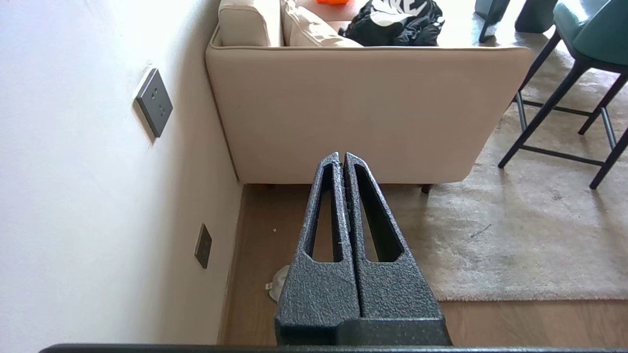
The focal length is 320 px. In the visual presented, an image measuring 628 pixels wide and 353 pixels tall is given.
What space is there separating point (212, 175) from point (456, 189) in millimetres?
988

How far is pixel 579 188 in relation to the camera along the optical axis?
1338mm

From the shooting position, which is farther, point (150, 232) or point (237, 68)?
point (237, 68)

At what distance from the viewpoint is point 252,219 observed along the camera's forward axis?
4.083ft

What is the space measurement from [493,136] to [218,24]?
1.319m

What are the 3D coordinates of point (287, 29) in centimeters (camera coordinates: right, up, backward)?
(-8.1, 48.3, -100.6)

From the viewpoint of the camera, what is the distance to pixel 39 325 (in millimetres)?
306

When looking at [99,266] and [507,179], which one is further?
[507,179]

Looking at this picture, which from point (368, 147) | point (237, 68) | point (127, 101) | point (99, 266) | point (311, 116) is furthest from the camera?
point (368, 147)

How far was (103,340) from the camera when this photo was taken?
40.4 cm

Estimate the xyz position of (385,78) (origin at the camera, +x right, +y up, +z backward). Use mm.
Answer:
(187, 269, -824)

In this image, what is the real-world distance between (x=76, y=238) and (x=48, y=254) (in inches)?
1.51

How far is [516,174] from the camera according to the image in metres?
1.382

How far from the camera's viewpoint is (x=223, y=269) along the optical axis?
973 mm

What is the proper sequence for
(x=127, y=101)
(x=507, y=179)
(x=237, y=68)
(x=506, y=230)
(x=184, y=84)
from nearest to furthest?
(x=127, y=101), (x=184, y=84), (x=237, y=68), (x=506, y=230), (x=507, y=179)

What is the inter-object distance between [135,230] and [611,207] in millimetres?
1677

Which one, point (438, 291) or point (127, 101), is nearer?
point (127, 101)

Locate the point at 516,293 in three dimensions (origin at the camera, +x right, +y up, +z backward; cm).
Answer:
(68.1, -37.1, -106.5)

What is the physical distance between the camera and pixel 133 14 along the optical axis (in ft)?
1.539

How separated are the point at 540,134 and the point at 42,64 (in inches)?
72.47

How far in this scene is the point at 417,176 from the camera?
114.0 cm

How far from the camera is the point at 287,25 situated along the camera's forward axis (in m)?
1.004

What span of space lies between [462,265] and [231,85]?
37.88 inches
